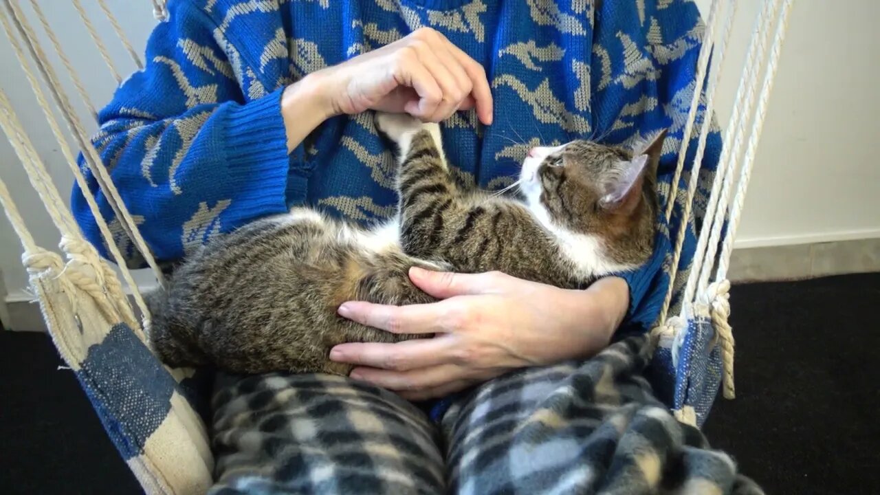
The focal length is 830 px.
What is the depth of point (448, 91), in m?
0.51
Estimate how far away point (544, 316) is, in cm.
50.0
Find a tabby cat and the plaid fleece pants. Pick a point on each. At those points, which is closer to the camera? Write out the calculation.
Tabby cat: pixel (430, 230), depth ~ 55.8 cm
Plaid fleece pants: pixel (471, 438), depth ~ 45.2 cm
Depths: 45.2 < 55.8
Closer: plaid fleece pants
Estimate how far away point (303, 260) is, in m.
0.53
